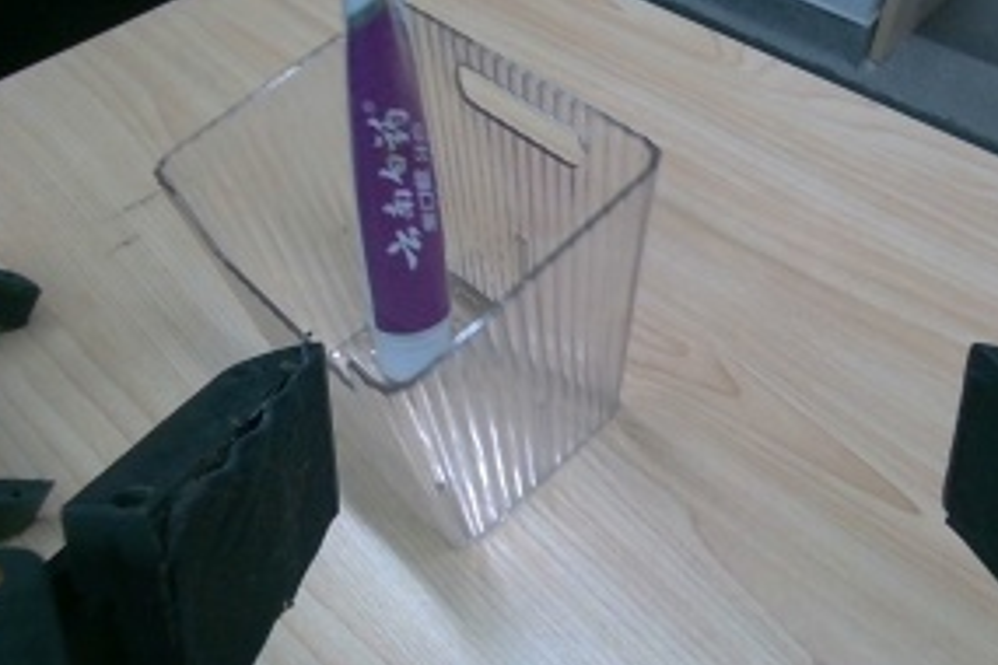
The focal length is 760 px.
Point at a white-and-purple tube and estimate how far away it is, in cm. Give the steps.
Pixel: (400, 218)
Opposite edges: (353, 148), (430, 139)
Size in pixels = sqrt((430 - 353)^2 + (148 - 139)^2) = 78 px
Actual size ≈ 2.3 cm
Depth = focal length * actual size / size in pixels = 760 * 2.3 / 78 = 22.4 cm
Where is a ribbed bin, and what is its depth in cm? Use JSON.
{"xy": [467, 432], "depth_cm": 20.0}
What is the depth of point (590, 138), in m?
0.20
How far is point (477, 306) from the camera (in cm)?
30.6
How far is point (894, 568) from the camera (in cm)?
24.0
